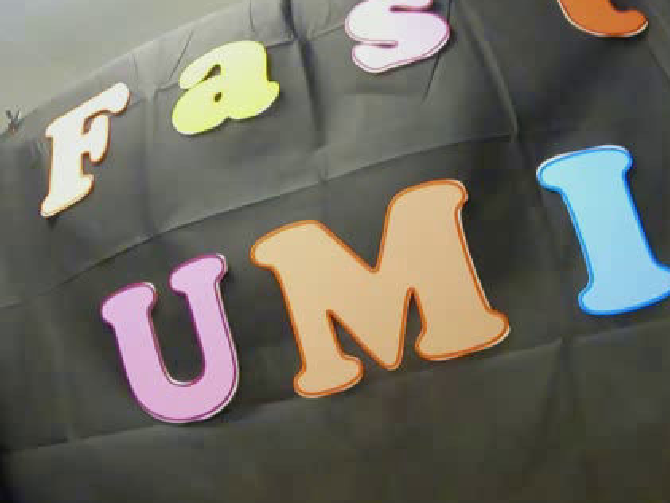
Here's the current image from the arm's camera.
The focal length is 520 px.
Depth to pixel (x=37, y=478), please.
It's roughly 39.6 in from the lens.
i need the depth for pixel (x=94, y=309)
The depth is 40.7 in.
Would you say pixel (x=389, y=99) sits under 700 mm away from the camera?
No.
